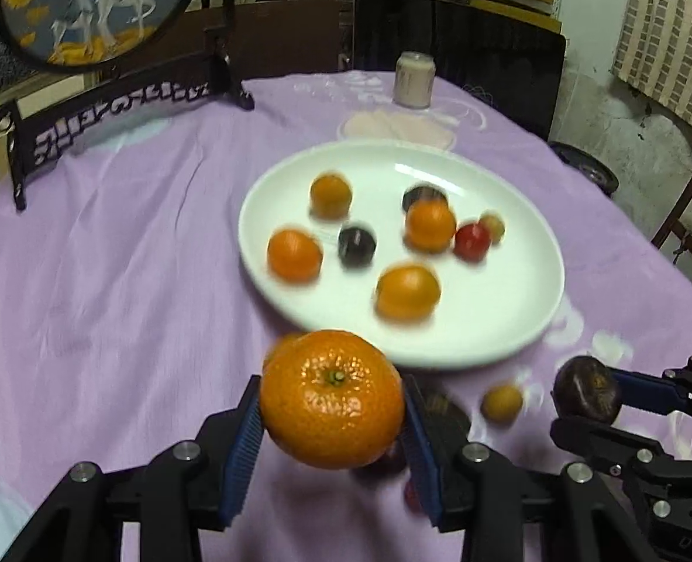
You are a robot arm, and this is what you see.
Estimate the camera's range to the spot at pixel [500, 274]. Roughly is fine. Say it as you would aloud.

Twenty-eight centimetres.

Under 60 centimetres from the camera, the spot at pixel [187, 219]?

Yes.

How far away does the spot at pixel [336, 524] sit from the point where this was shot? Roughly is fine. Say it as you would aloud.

Fifteen centimetres.

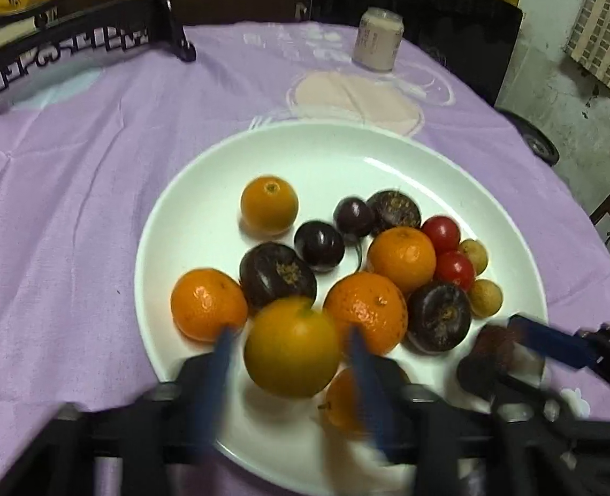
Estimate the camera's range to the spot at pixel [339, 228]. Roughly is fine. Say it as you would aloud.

Twenty centimetres.

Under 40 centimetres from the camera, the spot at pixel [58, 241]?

Yes.

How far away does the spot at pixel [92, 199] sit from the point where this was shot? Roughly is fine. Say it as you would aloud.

Twenty-one centimetres.

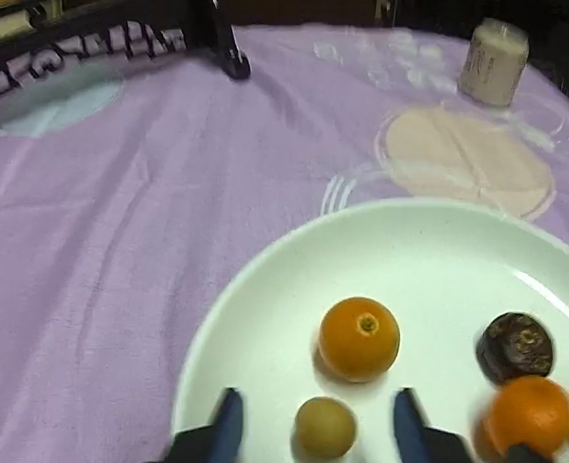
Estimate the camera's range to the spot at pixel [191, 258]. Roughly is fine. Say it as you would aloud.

Twenty-three centimetres.

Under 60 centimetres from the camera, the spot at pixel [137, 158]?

Yes.

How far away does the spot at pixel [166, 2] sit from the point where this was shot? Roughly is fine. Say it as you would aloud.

Thirty-seven centimetres.

